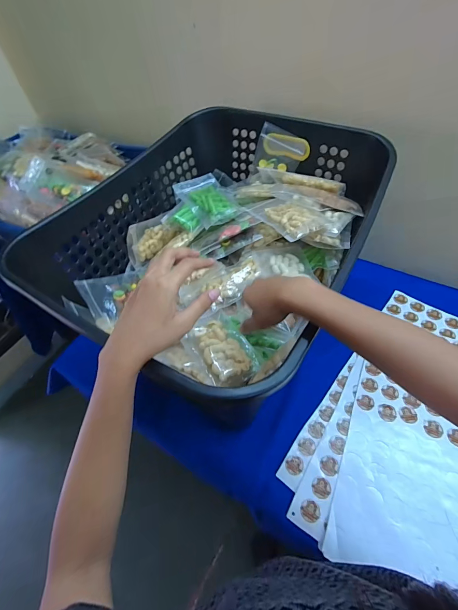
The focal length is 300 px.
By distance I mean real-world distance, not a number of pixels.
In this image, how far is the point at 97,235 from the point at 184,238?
16.7cm

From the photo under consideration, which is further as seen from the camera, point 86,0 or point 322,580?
point 86,0

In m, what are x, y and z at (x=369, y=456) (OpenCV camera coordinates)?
(0.252, 0.272, 0.530)

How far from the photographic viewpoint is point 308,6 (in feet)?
1.784

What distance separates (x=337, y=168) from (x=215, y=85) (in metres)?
0.343

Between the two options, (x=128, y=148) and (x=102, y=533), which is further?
(x=128, y=148)

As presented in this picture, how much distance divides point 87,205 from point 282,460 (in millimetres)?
573

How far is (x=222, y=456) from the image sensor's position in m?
0.561

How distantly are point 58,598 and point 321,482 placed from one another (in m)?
0.406

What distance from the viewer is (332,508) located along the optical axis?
487mm

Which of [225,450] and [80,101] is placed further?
[80,101]

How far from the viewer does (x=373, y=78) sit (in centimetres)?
54.2

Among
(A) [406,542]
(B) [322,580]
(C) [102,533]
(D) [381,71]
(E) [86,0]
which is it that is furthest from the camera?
(E) [86,0]

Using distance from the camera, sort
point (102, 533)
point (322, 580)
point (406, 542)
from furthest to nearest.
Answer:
point (406, 542)
point (322, 580)
point (102, 533)

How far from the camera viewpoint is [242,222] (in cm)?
57.7

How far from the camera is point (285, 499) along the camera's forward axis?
501mm

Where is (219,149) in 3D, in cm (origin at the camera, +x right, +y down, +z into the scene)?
(-2.2, -35.8, 68.2)

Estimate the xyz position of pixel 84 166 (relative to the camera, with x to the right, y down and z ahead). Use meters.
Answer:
(-0.381, -0.365, 0.782)

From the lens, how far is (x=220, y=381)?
41.7 centimetres

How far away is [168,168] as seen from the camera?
0.640 metres

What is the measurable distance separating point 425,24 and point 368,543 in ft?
2.669

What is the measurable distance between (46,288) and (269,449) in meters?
0.475

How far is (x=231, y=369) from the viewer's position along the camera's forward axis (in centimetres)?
43.0
